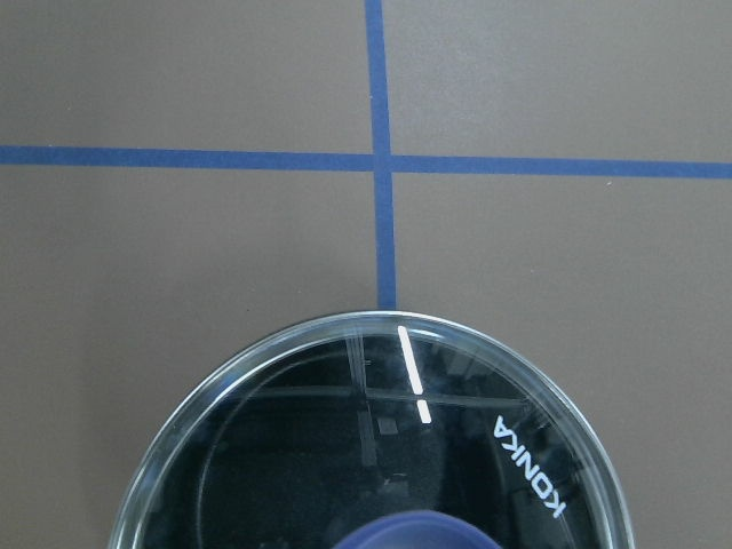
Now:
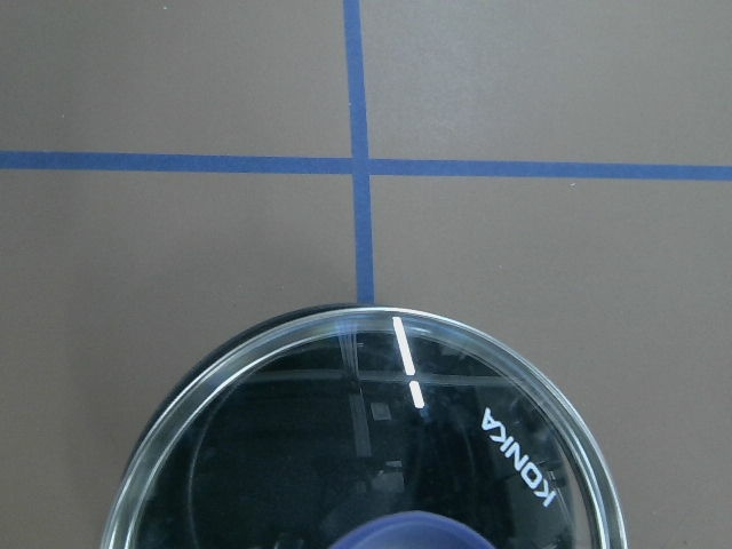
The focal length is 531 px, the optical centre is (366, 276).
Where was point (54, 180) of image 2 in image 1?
[58, 176]
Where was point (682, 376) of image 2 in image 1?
[728, 390]
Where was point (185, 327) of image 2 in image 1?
[195, 334]
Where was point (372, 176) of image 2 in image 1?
[394, 174]
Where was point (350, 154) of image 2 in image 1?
[371, 151]
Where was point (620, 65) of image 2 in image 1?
[658, 57]
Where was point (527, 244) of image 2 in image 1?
[560, 246]
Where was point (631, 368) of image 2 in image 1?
[673, 381]
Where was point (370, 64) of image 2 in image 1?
[392, 55]
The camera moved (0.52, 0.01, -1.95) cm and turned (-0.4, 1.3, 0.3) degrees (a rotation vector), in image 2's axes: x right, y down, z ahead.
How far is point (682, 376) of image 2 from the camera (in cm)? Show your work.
In image 1: (728, 390)
Lens distortion: small
Without the rotation = (728, 390) rotated by (0.4, -1.3, -0.3) degrees = (711, 383)
Parallax in x = 711 - 682 = 29 px
Pixels from centre = 711 - 366 = 345 px
Depth = (focal length * move right - pixels from centre * move ahead) / parallax = (531 * 0.52 - 345 * (-1.95)) / 29 = (276.12 - (-672.75)) / 29 = 948.87 / 29 = 32.7 cm
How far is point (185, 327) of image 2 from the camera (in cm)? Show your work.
In image 1: (195, 334)
Lens distortion: small
Without the rotation = (195, 334) rotated by (0.4, -1.3, -0.3) degrees = (182, 332)
Parallax in y = 332 - 327 = 5 px, too small to triangulate
Estimated depth: about 28.4 cm
